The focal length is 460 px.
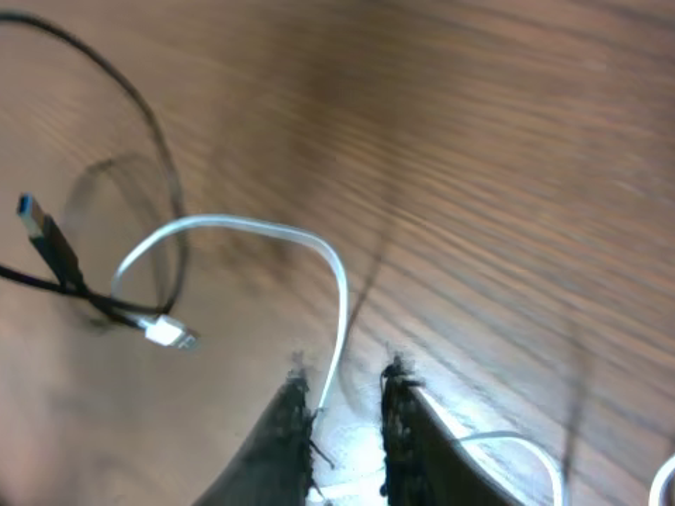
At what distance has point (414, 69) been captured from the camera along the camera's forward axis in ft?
0.815

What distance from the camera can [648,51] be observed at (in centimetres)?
19.1

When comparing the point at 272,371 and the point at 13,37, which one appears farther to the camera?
the point at 13,37

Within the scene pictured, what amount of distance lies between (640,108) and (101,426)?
44.7cm

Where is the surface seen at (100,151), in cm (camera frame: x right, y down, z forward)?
(-21.8, -9.4, 41.5)

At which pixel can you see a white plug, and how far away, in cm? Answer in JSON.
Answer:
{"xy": [168, 335], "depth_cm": 35.2}

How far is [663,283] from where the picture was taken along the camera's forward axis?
186 millimetres

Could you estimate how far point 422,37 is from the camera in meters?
0.247

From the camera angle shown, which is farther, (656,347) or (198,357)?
(198,357)

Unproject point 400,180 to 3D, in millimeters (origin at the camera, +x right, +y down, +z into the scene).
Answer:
(34, -40, 251)

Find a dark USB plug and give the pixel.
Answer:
(45, 229)

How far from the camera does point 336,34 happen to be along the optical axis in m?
0.277

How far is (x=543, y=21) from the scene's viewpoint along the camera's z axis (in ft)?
0.702

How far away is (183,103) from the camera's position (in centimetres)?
35.4

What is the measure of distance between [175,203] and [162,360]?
0.406 ft

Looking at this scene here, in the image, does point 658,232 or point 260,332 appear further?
point 260,332

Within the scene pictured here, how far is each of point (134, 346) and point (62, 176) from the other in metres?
0.203

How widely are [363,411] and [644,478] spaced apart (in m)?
0.132

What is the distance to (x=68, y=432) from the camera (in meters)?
0.429
